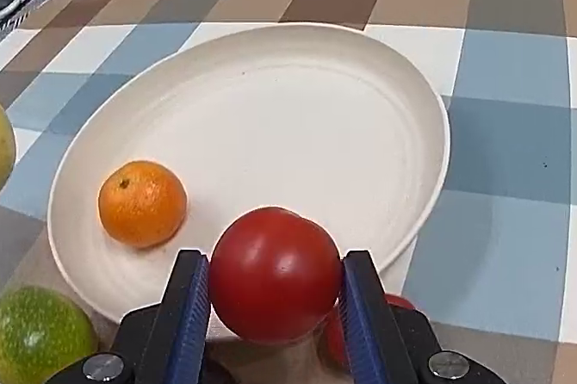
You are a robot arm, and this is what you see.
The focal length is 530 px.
Question: To find the red tomato @ column 276, row 273 in the image after spotting the green fruit @ column 37, row 337, should I look left or right?
Answer: Right.

Question: If the red tomato @ column 276, row 273 were spun around to face directly away from the green fruit @ column 37, row 337, which side of the picture would it be facing, right or left?
Answer: Right.

